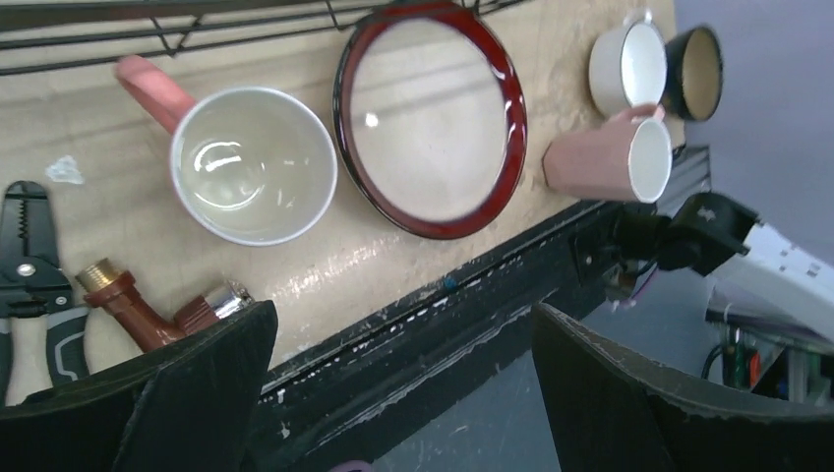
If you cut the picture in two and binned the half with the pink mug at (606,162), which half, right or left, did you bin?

right

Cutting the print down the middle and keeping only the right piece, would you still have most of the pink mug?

yes

